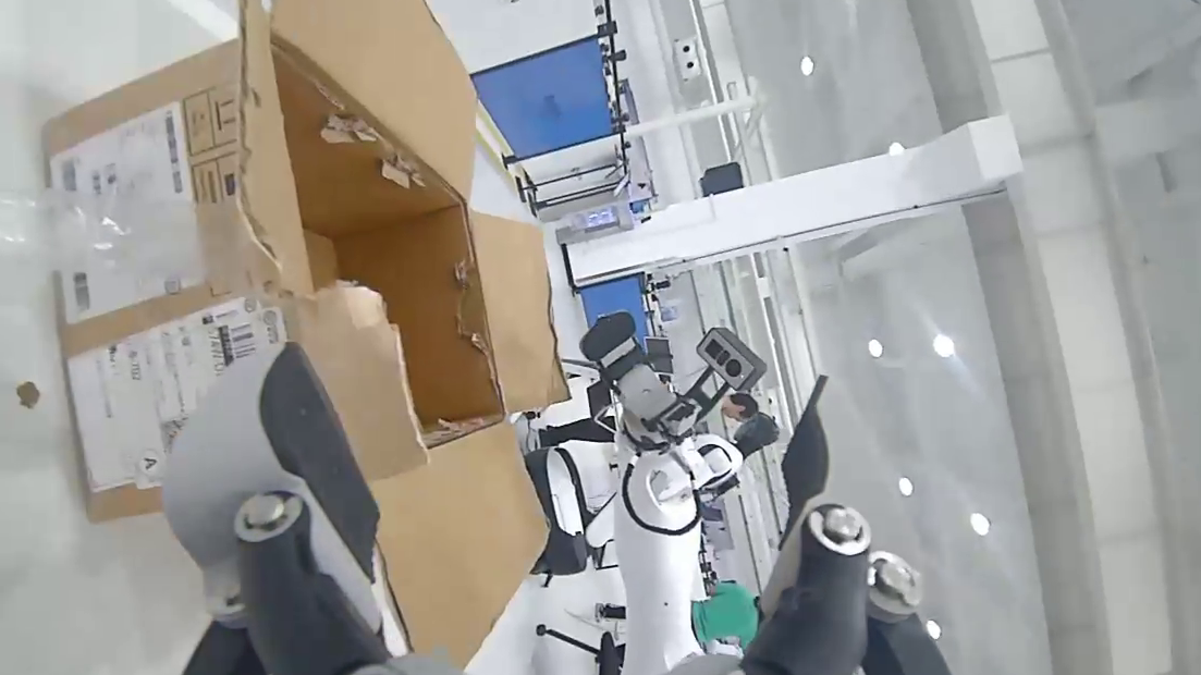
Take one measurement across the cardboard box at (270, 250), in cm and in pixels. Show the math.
Physical size: about 37.3 cm
Edge pixels: (61, 283), (493, 216)
Size in pixels = sqrt((493 - 61)^2 + (283 - 216)^2) = 437 px
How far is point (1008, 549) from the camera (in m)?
5.069
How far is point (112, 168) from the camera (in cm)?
27.1
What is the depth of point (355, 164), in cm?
41.4
